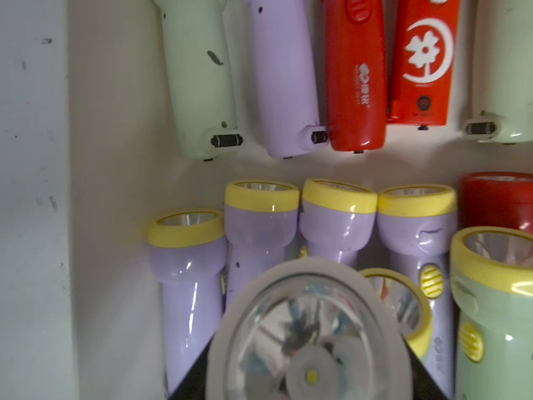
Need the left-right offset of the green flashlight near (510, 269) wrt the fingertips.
0.086 meters to the right.
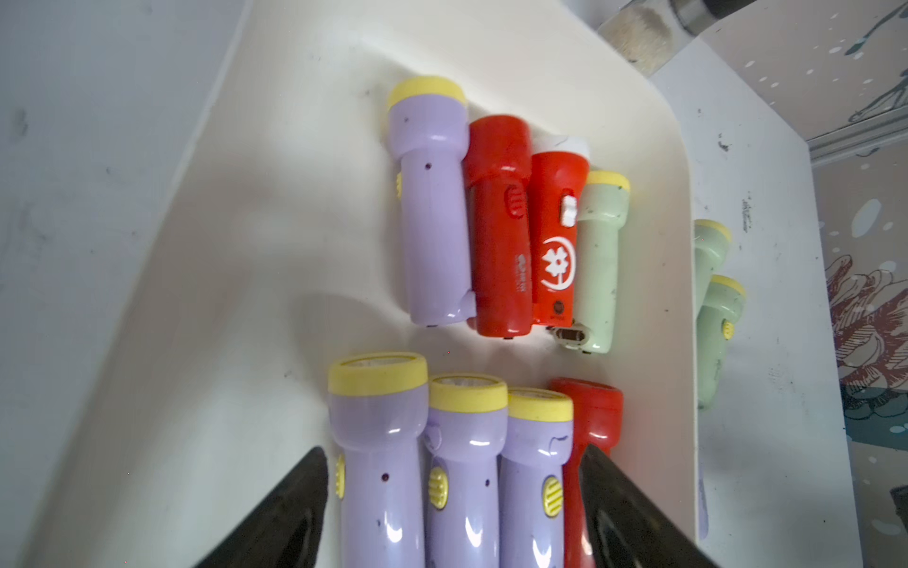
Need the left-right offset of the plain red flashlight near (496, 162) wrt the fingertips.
0.026 meters to the right.
